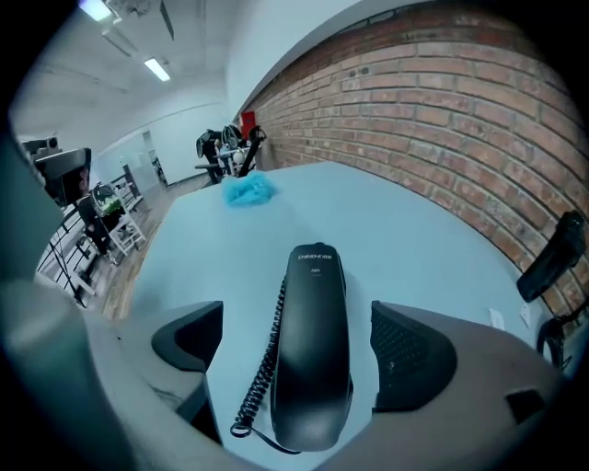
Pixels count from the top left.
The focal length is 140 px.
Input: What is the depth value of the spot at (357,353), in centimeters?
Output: approximately 10.4 cm
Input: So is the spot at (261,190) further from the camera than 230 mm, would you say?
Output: yes
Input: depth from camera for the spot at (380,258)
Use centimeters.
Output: approximately 19.4 cm
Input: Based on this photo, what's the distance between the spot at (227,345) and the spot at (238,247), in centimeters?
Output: approximately 15.3 cm
